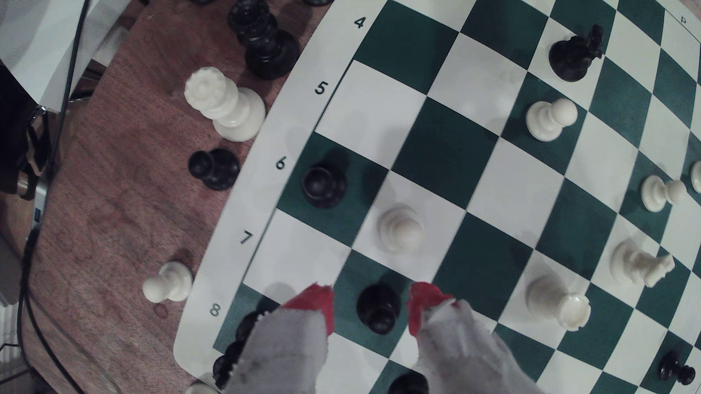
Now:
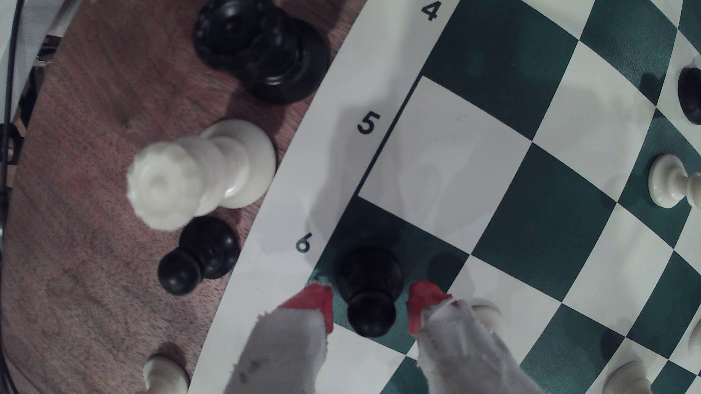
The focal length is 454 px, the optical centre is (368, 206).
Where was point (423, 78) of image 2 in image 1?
[354, 61]
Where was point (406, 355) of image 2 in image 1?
[350, 247]
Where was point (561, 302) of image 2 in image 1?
[465, 210]
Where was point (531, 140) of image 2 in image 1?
[426, 95]
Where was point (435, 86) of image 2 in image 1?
[362, 65]
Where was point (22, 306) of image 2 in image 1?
[60, 238]
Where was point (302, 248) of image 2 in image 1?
[280, 167]
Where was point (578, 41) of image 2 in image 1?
[459, 32]
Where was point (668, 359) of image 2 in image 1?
[590, 281]
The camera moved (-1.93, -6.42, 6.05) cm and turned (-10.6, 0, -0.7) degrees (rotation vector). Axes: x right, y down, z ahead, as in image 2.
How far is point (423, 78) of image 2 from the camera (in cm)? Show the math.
In image 1: (354, 61)
Lens distortion: too large to triangulate
Depth by eye ≈ 11.6 cm
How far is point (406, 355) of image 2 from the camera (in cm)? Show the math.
In image 1: (350, 247)
Lens distortion: too large to triangulate
Depth by eye ≈ 13.2 cm
